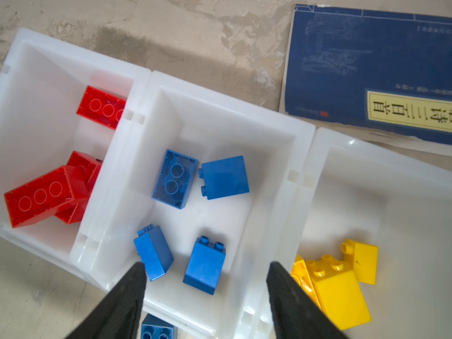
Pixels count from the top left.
### Depth to the yellow brick near [335, 283], please. (in mm) Reply in plain English.
The depth is 158 mm.

### Depth to the square blue brick near [150, 243], please. (in mm) Reply in plain English.
The depth is 176 mm.

### Wrist camera view: which way, up or down, to aim the gripper at the yellow brick near [335, 283]? Reply in plain English.
Needs to go down.

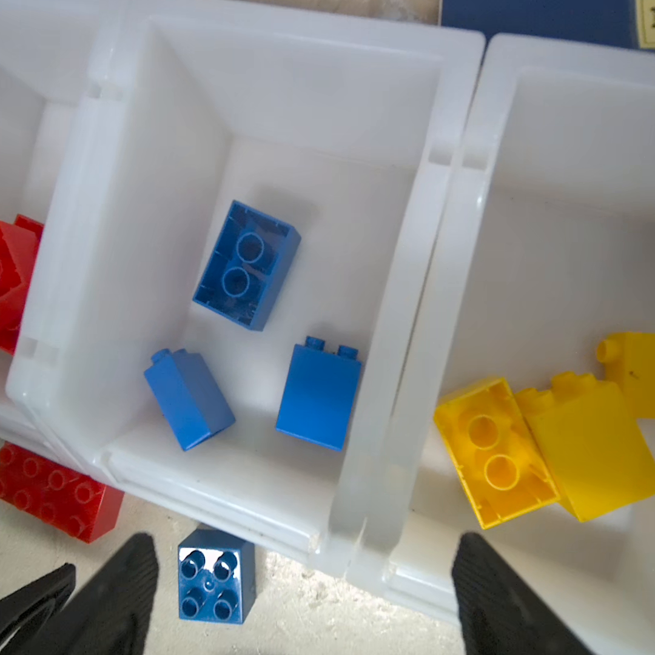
### Depth to the square blue brick near [322, 384], please. (in mm) Reply in plain English.
The depth is 186 mm.

### Depth to the yellow brick near [504, 475], please. (in mm) Reply in plain English.
The depth is 163 mm.

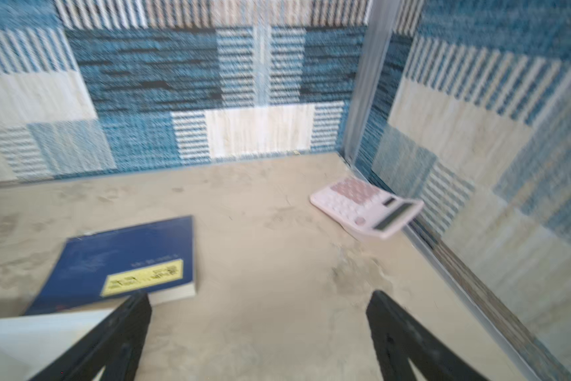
### Depth to the dark blue book near [111, 263], please. (in mm) Reply in plain English.
The depth is 305 mm.

